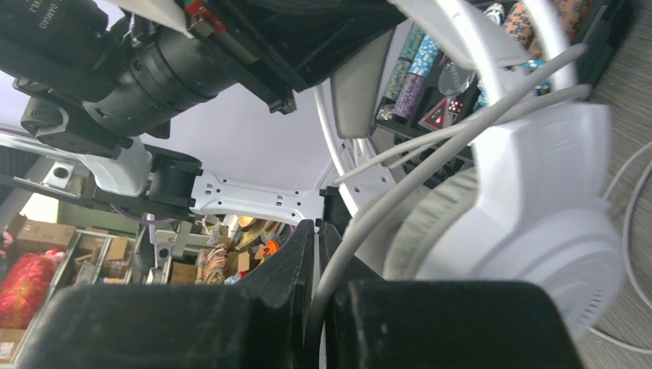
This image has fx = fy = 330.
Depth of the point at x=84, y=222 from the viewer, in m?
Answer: 3.671 meters
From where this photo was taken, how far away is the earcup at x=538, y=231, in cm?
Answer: 11.3 centimeters
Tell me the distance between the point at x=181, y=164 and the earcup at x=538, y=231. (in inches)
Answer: 18.5 inches
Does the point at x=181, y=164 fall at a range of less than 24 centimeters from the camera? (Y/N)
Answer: N
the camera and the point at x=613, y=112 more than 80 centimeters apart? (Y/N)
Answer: N
